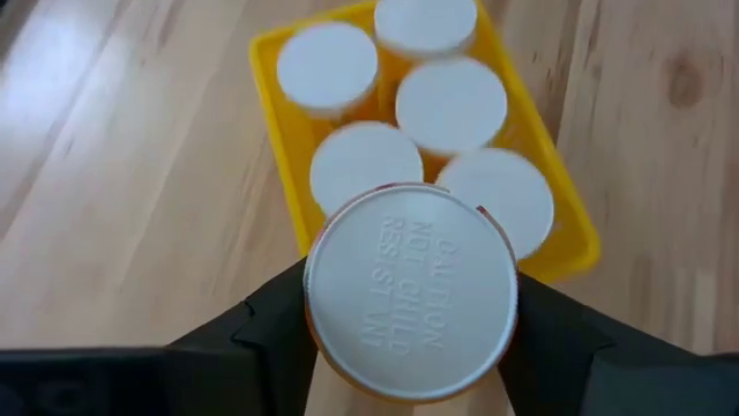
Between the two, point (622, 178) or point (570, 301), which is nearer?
point (570, 301)

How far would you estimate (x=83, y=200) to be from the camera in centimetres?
22.8

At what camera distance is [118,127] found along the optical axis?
0.239m

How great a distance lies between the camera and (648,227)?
0.195 m

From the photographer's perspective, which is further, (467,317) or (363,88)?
(363,88)

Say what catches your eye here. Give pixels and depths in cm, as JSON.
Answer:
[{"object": "white cap", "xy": [411, 294], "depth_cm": 7.6}]

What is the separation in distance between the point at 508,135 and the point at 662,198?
0.108 m

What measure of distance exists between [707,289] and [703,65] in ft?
0.430

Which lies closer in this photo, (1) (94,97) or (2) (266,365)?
(2) (266,365)

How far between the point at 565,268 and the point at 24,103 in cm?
34.0

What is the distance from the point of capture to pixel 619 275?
0.190m

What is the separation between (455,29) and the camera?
15.8 cm

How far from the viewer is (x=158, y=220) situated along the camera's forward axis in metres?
0.220

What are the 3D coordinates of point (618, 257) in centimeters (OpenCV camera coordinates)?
(12.8, 2.4, 19.2)

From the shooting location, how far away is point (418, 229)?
3.15 inches

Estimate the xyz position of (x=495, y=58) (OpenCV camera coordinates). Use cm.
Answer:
(5.5, -6.8, 16.5)

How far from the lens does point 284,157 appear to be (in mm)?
155

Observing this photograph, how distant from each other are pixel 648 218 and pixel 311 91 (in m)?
0.184
